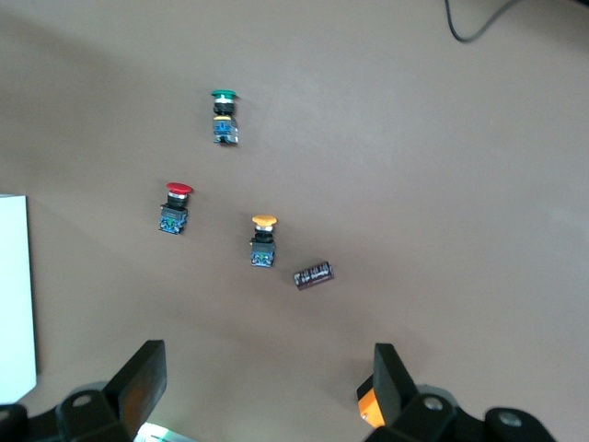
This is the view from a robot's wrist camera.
For a straight-on approach to the red-capped button at (177,188), what lateral and vertical repositioning does the gripper need first? (Unit: cm)
Shift it 17.3 centimetres left and 6.7 centimetres up.
What forward distance along the approach axis separates the fingertips from the red-capped button at (177,188)? (Unit: cm)
It's 40.7 centimetres.
